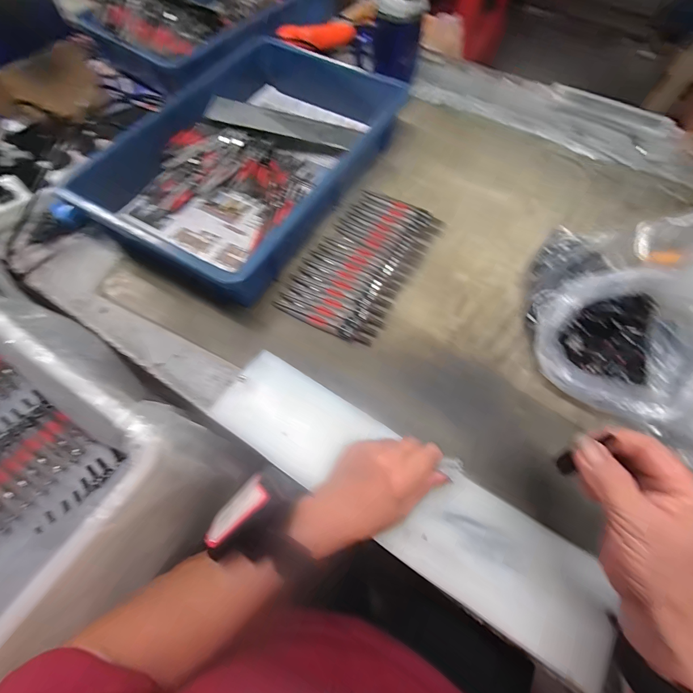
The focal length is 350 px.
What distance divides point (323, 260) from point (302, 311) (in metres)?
0.09

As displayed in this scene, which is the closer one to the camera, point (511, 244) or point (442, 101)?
point (511, 244)

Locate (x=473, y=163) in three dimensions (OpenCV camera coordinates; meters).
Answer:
(0.203, -0.293, 0.554)

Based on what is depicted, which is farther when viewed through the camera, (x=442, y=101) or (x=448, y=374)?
(x=442, y=101)

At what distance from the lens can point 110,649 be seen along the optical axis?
23.4 cm

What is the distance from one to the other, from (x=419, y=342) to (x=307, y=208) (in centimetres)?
21.0

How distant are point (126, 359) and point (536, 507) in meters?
0.46

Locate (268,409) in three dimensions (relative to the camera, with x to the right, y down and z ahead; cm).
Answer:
(-8.3, 6.6, 36.5)

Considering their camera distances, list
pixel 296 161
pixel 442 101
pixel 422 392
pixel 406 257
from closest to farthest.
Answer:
pixel 422 392, pixel 406 257, pixel 296 161, pixel 442 101

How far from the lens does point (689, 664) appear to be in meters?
0.19

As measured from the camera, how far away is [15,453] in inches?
17.11

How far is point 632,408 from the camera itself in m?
0.34

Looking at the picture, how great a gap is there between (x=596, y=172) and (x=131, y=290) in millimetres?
701

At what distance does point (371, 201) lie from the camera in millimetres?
502

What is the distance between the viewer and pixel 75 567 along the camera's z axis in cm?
23.5

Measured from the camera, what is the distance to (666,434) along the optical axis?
1.122ft

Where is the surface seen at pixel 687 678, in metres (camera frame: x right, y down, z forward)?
(0.184, 0.179, 0.186)

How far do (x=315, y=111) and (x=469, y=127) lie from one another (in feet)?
0.90

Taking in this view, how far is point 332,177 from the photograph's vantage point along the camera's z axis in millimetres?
436

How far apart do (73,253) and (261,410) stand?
1.168ft

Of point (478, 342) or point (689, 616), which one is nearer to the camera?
point (689, 616)

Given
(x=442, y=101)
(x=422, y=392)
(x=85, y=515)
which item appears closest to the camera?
(x=85, y=515)

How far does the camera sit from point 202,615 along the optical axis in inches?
9.77
